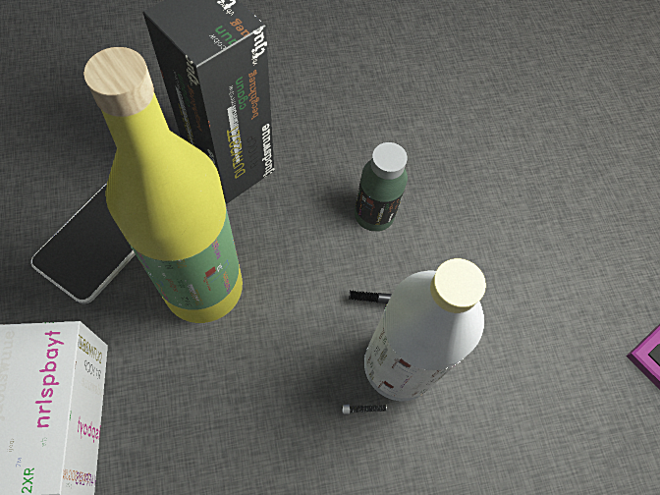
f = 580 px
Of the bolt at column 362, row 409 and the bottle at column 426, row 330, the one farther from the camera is the bolt.
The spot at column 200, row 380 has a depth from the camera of 20.5 inches.
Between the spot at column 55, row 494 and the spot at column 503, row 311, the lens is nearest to the spot at column 55, row 494.
